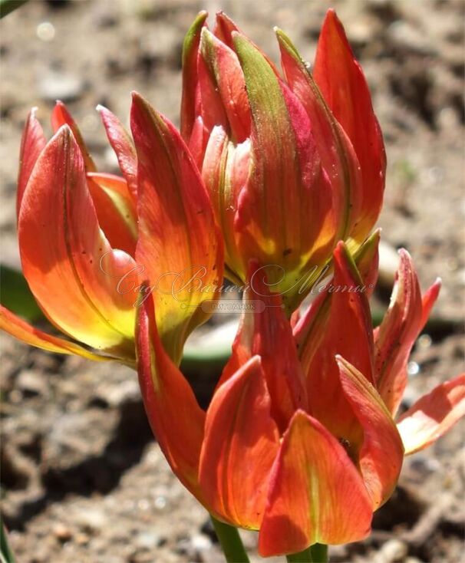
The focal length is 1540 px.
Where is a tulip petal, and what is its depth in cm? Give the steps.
Location: (276, 170)
Opposite edges: (244, 37), (297, 304)
Size in pixels = √((297 − 244)² + (304 − 37)²) = 272 px
Actual size ≈ 4.7 cm
Distance = focal length × actual size ÷ size in pixels = 1540 × 4.7 ÷ 272 = 26.6 cm
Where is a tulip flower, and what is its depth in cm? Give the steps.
Location: (282, 150)
Opposite edges: (220, 12), (317, 277)
Size in pixels = √((317 − 220)² + (277 − 12)²) = 282 px
Actual size ≈ 5.0 cm
Distance = focal length × actual size ÷ size in pixels = 1540 × 5.0 ÷ 282 = 27.3 cm
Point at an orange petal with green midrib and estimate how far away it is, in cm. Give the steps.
Location: (173, 228)
Opposite edges: (138, 95), (179, 360)
Size in pixels = √((179 − 138)² + (360 − 95)²) = 268 px
Actual size ≈ 4.7 cm
Distance = focal length × actual size ÷ size in pixels = 1540 × 4.7 ÷ 268 = 27.0 cm
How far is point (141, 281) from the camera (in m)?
0.272
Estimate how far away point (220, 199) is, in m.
0.273
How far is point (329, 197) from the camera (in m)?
0.269
